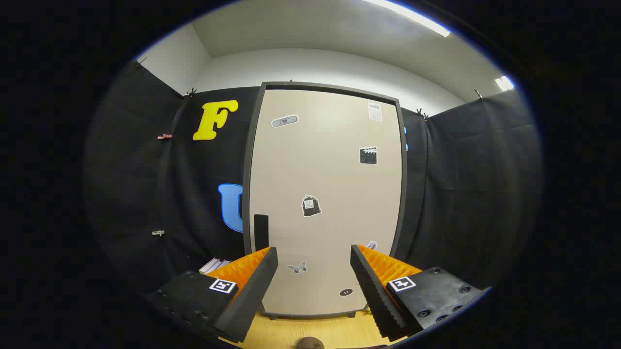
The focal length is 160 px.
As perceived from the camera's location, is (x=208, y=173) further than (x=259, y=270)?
Yes

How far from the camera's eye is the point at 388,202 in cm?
33.7

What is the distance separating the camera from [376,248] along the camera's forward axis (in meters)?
0.332

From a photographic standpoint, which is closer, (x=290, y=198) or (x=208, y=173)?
(x=290, y=198)

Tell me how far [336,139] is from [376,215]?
0.214m

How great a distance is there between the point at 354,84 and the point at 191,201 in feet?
4.874

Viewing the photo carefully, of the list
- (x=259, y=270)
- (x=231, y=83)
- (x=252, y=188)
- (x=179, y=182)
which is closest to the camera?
(x=259, y=270)

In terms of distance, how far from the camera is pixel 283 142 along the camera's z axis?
0.324m

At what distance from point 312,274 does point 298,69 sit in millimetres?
1429

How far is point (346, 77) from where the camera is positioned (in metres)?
1.017

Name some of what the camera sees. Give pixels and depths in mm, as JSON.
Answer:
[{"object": "shoe cabinet", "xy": [325, 193], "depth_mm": 326}, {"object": "dark handle", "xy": [261, 231], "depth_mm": 310}]

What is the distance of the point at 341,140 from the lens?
333 mm

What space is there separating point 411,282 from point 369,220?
28.3 cm

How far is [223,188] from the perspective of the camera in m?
0.762

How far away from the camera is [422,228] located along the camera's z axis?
888 mm

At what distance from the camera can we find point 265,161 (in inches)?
12.55

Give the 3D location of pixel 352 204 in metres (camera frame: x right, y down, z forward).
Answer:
(0.082, 0.057, 0.330)

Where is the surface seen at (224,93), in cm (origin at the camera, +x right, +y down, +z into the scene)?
(-61.4, -68.8, 79.7)
